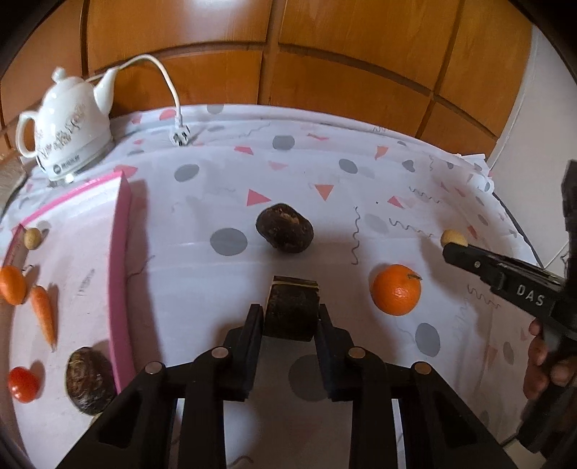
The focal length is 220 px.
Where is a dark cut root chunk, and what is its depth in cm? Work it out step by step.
Location: (291, 312)
Opposite edges: (288, 339), (296, 278)
Size in the image = sqrt((296 - 288)^2 + (339 - 278)^2) = 62 px
Physical size ≈ 3.2 cm
Depth = focal length * physical size / size in the image = 220 * 3.2 / 62 = 11.4 cm
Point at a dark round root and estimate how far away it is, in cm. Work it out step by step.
Location: (285, 227)
Opposite edges: (262, 211), (308, 247)
Size in the image = sqrt((308 - 262)^2 + (247 - 211)^2) = 58 px
Physical size ≈ 4.5 cm
Depth = focal length * physical size / size in the image = 220 * 4.5 / 58 = 17.1 cm
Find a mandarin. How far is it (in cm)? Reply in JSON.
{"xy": [397, 289], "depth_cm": 14.1}
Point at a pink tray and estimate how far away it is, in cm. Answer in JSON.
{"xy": [120, 252], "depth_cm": 13.6}
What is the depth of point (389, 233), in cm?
22.4
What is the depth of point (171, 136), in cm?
26.3
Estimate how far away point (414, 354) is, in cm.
13.6
